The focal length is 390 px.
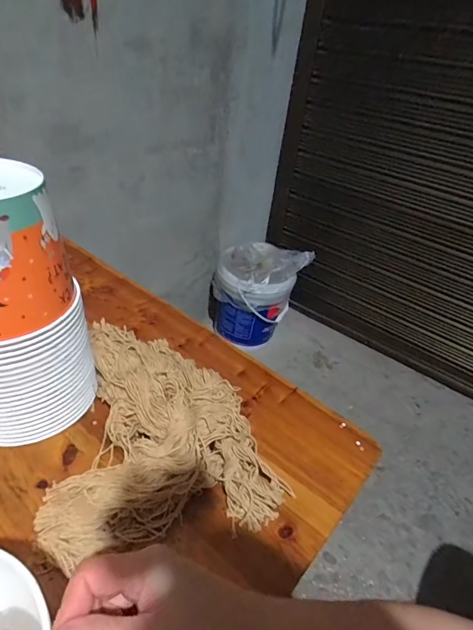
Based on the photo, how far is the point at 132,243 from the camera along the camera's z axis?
4.080 feet

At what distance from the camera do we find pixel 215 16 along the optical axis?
1.090 metres

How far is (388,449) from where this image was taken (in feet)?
4.529

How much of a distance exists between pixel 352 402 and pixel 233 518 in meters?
1.160

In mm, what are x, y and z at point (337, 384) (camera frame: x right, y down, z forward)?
(409, 284, 1591)

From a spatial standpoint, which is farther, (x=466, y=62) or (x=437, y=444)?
(x=437, y=444)

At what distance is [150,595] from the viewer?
231 mm

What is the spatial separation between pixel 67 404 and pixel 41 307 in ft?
0.518

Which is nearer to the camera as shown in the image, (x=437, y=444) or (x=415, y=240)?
(x=437, y=444)

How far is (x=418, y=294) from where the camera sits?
161.0 centimetres

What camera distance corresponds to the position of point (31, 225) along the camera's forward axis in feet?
1.191

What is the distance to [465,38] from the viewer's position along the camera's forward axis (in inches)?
38.11

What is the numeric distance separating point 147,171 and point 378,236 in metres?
0.987

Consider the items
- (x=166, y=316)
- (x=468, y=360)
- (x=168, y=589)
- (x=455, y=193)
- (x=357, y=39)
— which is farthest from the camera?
(x=468, y=360)

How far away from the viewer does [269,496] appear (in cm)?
43.6

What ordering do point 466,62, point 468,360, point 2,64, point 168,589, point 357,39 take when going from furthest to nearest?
point 468,360 → point 357,39 → point 466,62 → point 2,64 → point 168,589

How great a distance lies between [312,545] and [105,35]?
107.6cm

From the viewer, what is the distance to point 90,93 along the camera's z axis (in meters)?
0.938

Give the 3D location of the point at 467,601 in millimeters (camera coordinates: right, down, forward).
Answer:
(631, 782, 1067)

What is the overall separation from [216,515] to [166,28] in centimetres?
111.3

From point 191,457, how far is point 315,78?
149.8 cm

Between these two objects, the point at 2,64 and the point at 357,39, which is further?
the point at 357,39

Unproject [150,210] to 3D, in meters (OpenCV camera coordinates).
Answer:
(-0.273, -0.335, 1.249)
